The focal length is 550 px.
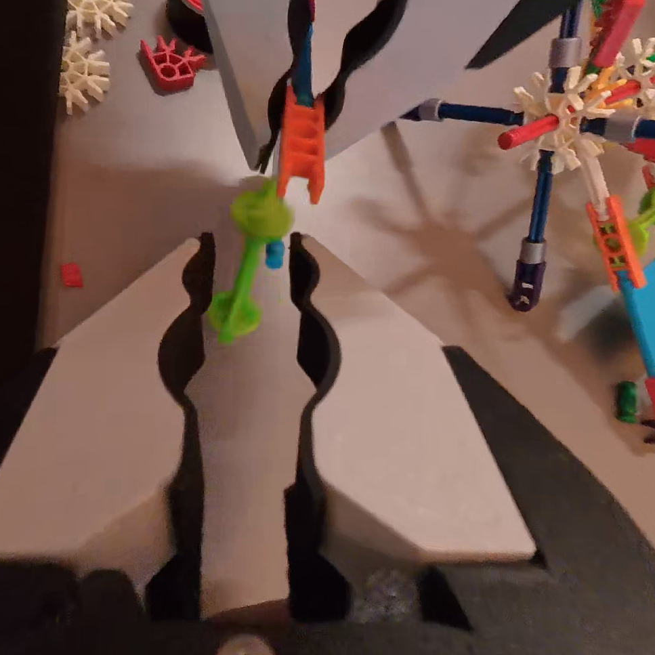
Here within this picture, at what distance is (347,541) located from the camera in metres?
0.074

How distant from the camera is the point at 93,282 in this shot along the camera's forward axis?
0.621ft

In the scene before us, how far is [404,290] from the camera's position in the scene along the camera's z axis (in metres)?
0.237

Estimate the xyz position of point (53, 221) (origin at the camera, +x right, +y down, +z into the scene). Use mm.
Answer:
(-104, -40, 190)

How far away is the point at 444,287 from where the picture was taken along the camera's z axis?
0.804 ft

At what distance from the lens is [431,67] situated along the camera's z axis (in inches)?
4.75

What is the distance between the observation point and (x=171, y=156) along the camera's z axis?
0.214 meters

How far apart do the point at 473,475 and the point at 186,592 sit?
134 mm

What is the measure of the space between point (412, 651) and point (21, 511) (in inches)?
1.84

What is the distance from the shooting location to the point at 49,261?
186mm

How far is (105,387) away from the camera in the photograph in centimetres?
8.2

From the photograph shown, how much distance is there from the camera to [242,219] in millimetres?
140

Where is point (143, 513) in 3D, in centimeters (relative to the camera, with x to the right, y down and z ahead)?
(-2.3, 2.3, 6.6)

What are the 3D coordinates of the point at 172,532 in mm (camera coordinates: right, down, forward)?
(-21, 27, 71)
